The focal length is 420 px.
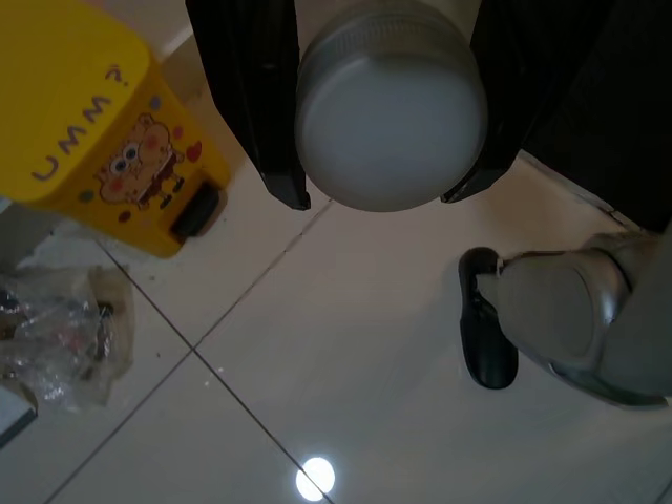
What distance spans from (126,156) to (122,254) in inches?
9.40

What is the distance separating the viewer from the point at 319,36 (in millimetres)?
75

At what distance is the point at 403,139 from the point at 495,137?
19 millimetres

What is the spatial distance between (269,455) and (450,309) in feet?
1.021

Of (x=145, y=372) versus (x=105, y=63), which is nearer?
(x=105, y=63)

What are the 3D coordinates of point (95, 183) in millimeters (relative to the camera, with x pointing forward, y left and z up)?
(445, 256, 75)

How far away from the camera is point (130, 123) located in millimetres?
445

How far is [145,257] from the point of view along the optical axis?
64.8 centimetres

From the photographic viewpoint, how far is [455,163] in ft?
0.269

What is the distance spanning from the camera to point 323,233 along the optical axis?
62.3 cm

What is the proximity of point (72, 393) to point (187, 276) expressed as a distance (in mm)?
225

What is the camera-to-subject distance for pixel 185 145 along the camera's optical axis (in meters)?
0.542

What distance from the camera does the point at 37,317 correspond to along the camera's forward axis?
0.601 metres

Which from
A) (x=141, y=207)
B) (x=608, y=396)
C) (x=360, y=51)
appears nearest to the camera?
(x=360, y=51)

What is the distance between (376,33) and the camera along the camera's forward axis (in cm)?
7.0

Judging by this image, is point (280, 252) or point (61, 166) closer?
point (61, 166)

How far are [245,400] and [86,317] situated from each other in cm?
26.6

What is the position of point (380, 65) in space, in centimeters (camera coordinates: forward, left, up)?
(6.9, -0.7, 3.1)

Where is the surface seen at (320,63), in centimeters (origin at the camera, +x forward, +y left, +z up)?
(7.2, 0.3, 3.3)

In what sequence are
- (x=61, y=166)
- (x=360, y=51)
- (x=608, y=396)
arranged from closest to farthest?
(x=360, y=51), (x=608, y=396), (x=61, y=166)

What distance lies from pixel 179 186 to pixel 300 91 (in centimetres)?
54.8

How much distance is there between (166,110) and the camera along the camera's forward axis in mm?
484

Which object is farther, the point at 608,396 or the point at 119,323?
the point at 119,323
